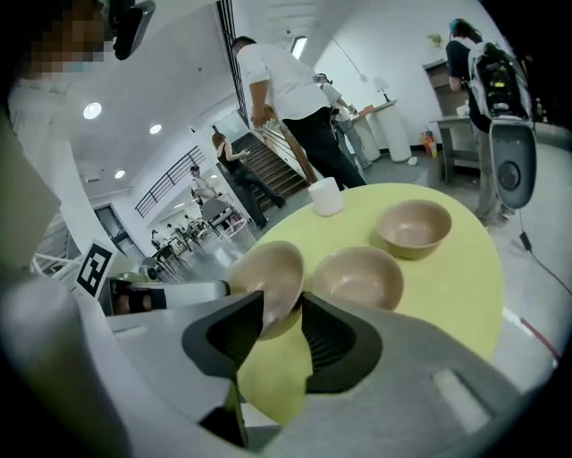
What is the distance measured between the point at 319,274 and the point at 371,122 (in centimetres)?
257.0

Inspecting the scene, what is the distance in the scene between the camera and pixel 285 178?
283.6 centimetres

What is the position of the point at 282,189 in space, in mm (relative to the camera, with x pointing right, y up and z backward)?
(-19, 741, -2725)

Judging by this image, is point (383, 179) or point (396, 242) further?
point (383, 179)

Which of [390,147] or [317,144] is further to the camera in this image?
[390,147]

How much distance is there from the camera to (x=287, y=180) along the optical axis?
279.6 cm

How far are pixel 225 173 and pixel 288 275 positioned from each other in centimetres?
246.0

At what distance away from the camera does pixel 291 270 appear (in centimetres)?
14.1

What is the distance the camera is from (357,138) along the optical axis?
5.290ft

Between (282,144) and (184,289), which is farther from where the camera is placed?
(282,144)

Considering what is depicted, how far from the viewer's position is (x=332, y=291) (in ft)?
0.58

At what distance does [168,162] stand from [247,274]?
7.34 metres

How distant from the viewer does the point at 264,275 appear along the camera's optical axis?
0.15 m

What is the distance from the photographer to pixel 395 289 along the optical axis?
0.11 meters

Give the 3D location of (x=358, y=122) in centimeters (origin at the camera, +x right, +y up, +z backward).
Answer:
(112.6, 154.3, -157.1)

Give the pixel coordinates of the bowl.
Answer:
(267, 279)

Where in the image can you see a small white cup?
(324, 197)

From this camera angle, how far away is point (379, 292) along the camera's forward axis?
0.456 ft

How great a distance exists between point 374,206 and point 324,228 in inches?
5.52
